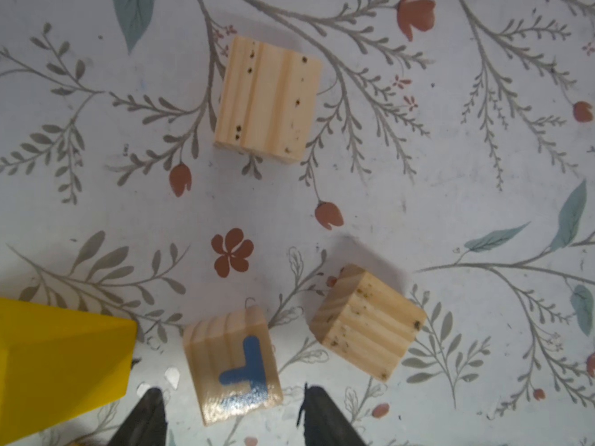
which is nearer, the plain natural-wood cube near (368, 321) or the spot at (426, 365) the plain natural-wood cube near (368, 321)
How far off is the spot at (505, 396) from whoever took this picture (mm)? 153 millimeters
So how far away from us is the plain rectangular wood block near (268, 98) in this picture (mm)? 95 millimeters
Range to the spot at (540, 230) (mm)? 148 millimeters
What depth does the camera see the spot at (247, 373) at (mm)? 102 millimeters
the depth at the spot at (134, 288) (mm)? 101 millimeters
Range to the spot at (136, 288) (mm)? 101 millimeters
